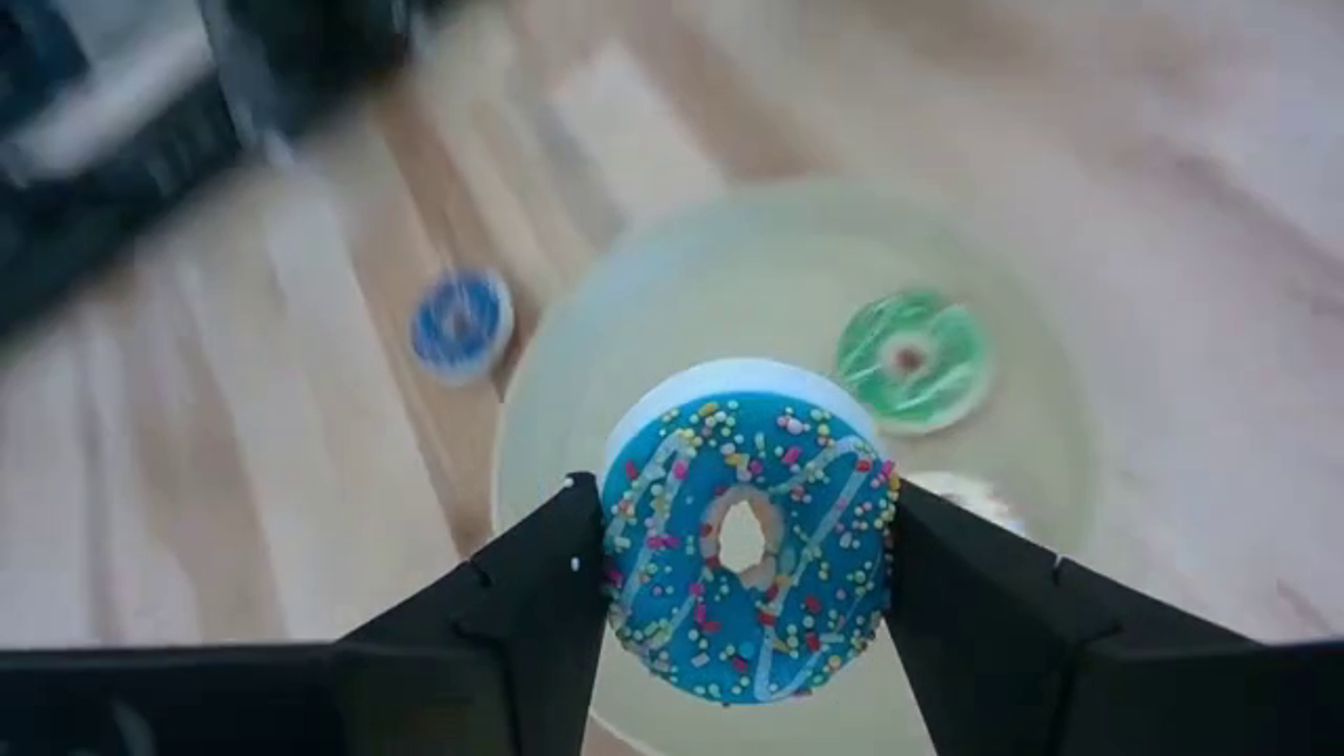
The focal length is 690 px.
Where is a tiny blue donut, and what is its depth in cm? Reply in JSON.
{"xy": [748, 433], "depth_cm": 8.9}
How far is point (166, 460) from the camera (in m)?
0.355
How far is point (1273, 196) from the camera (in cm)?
22.0
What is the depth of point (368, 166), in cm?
37.8
